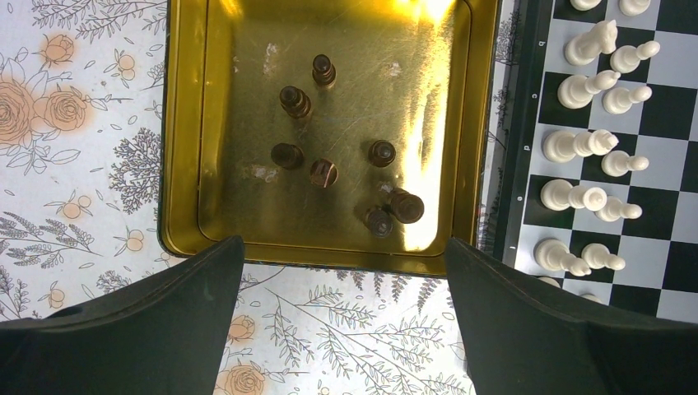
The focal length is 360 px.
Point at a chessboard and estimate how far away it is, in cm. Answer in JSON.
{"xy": [650, 288], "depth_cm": 22.3}
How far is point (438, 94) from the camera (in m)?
0.227
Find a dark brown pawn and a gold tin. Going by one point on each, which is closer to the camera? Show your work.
Dark brown pawn: pixel (294, 99), depth ≈ 19.3 cm
Gold tin: pixel (406, 47), depth ≈ 22.5 cm
Comparison: 19.3 < 22.5
Closer to the camera: dark brown pawn
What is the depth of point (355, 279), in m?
0.240
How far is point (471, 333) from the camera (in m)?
0.118
